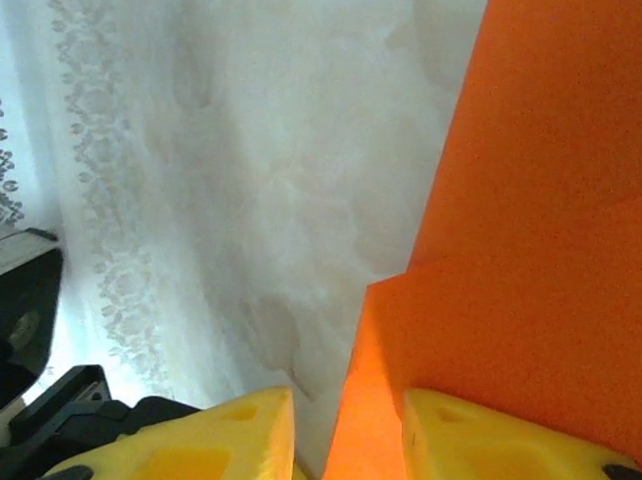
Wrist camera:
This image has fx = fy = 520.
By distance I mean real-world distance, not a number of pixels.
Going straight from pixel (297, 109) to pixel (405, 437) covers 0.074 m.
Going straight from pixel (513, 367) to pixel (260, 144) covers 0.091 m.
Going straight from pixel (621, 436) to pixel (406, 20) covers 0.069 m.
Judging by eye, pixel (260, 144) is 0.139 m from the camera.
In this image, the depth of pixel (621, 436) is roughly 0.061 m.
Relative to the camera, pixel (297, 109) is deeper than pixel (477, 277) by 0.046 m.
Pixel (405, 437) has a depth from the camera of 0.090 m.
